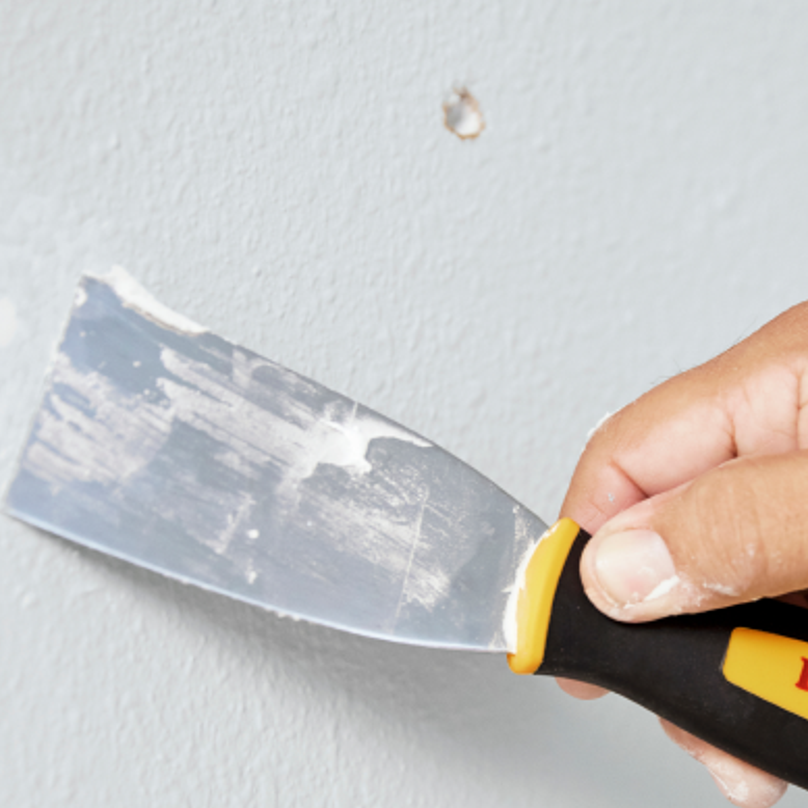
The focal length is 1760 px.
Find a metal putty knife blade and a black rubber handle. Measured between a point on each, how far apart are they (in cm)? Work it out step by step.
Metal putty knife blade: pixel (260, 482), depth ≈ 30.0 cm
Black rubber handle: pixel (779, 730), depth ≈ 31.9 cm
Gap in the image plane ≈ 10.0 cm
Depth gap = 31.9 − 30.0 = 1.9 cm
Distance = √(gap in the image plane² + depth gap²) = √(10.0² + 1.9²) = 10.2 cm
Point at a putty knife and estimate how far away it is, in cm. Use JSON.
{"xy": [514, 586], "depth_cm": 31.6}
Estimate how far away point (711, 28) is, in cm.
39.9
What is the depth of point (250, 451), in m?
0.300
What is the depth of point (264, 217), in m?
0.328
